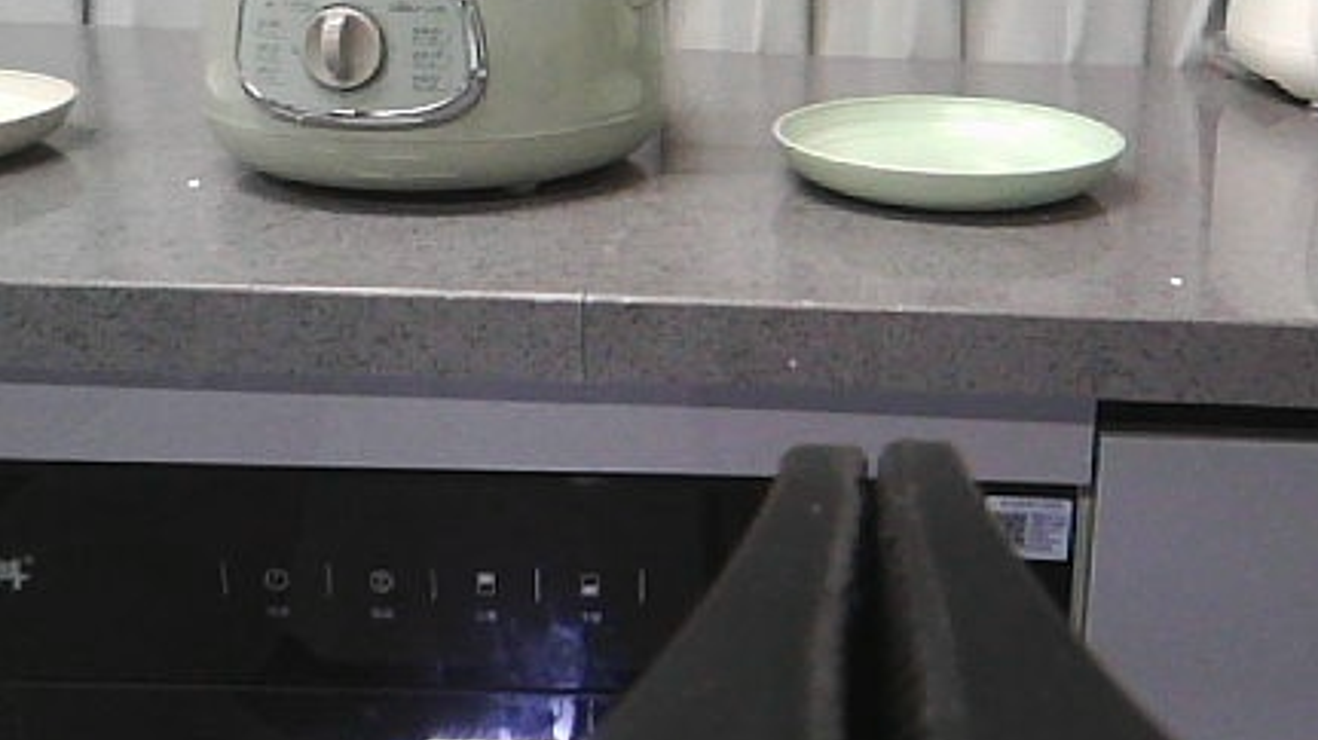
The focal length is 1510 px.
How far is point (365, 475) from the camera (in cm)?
67.8
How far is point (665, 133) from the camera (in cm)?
95.7
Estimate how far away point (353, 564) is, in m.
0.69
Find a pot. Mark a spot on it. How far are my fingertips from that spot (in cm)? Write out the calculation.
Where the fingertips would meet: pixel (874, 554), depth ≈ 12.0 cm
Pot: pixel (371, 59), depth ≈ 72.1 cm
Forward = object depth - fingertip depth = 72.1 - 12.0 = 60.1 cm
Right of the fingertips ≈ -23.8 cm
Down from the fingertips ≈ -8.7 cm
Straight-line distance = √(forward² + right² + down²) = √(60.1² + (-23.8)² + (-8.7)²) = 65.2 cm
